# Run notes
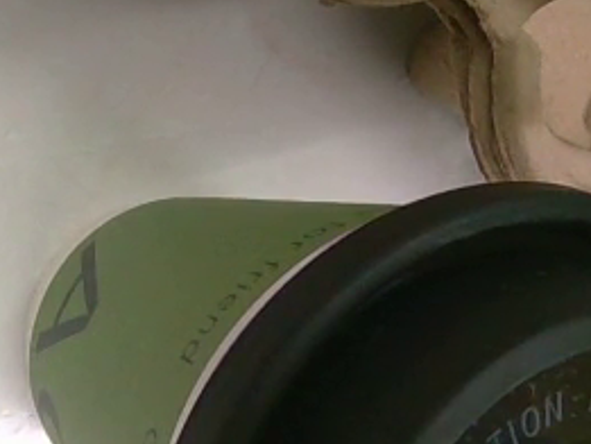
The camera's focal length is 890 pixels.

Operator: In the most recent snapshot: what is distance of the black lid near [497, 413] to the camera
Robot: Depth: 9.1 centimeters.
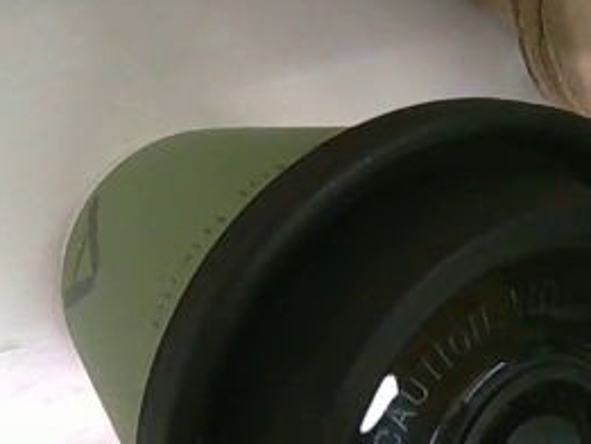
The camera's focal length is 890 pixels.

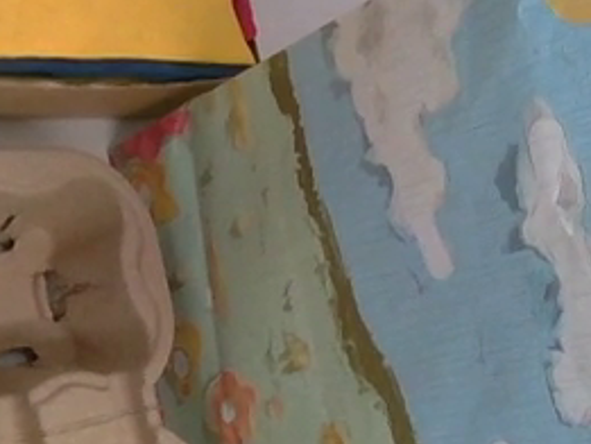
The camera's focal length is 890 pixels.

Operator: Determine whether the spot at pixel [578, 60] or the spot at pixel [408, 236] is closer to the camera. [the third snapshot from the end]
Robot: The spot at pixel [408, 236] is nearer.
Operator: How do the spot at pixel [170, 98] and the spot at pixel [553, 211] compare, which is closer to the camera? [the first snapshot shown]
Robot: It's the spot at pixel [553, 211].
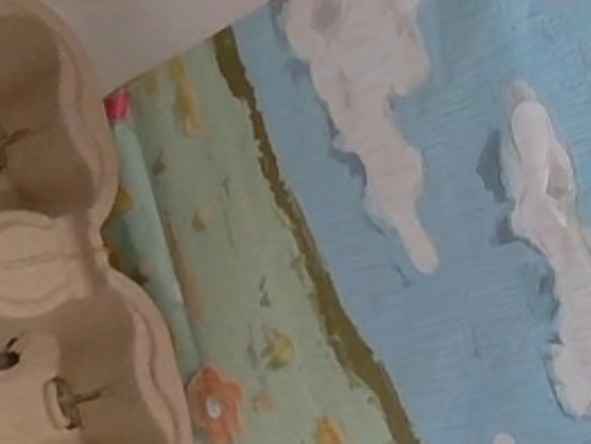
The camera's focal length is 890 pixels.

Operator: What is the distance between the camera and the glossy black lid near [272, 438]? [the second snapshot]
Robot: About 9.2 centimeters.
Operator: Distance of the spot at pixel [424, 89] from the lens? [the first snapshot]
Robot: Roughly 23.0 centimeters from the viewpoint.
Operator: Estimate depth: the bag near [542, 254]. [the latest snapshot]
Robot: 25.0 centimeters from the camera.
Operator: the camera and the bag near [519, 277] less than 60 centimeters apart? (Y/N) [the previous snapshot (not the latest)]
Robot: Y
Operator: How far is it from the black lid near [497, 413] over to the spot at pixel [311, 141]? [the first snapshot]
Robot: Roughly 13.5 centimeters in a straight line.
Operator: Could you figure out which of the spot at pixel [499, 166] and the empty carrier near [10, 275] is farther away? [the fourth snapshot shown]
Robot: The empty carrier near [10, 275] is further away.
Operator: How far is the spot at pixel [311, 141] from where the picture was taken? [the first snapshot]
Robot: About 21.9 centimeters from the camera.
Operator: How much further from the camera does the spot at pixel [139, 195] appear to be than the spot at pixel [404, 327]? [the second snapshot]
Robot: Something like 7.0 centimeters.
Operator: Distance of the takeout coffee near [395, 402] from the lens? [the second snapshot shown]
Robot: It's about 9.3 centimeters away.
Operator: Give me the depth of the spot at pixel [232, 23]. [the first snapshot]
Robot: Maybe 20.4 centimeters.
